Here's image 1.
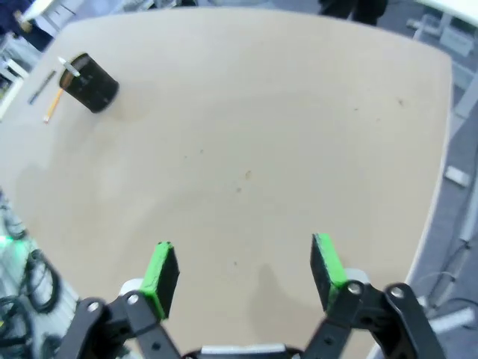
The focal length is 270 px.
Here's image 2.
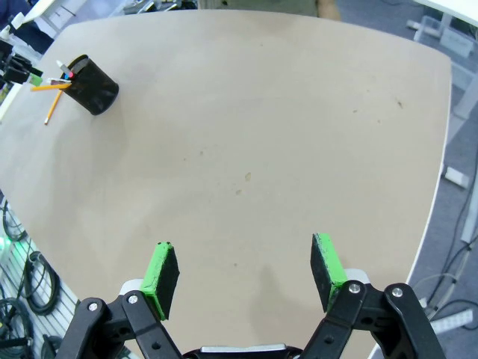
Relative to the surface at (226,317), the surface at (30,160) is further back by 230 millimeters.
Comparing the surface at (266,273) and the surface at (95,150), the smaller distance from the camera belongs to the surface at (266,273).
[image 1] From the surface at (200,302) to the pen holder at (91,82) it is 409 millimeters.
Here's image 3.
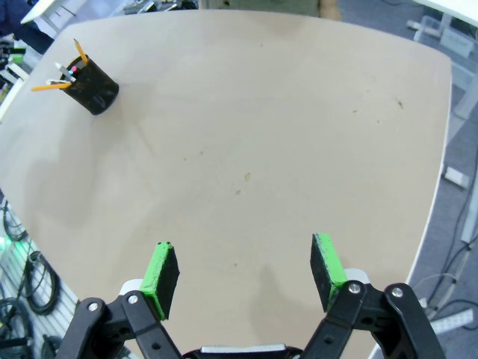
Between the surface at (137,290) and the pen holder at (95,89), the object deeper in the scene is the pen holder at (95,89).
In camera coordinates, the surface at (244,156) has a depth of 348 millimeters.
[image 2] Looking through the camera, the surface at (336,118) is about 327 millimeters away.
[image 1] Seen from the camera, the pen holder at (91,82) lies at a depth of 414 millimeters.
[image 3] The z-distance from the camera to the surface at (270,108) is 360 millimeters.
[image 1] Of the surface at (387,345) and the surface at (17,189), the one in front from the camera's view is the surface at (387,345).
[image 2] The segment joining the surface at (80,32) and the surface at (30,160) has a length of 467 millimeters.
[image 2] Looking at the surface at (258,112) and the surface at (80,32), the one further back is the surface at (80,32).
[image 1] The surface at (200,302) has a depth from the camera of 303 millimeters.
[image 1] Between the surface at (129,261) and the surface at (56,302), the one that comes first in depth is the surface at (129,261).
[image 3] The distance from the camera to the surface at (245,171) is 340 millimeters.
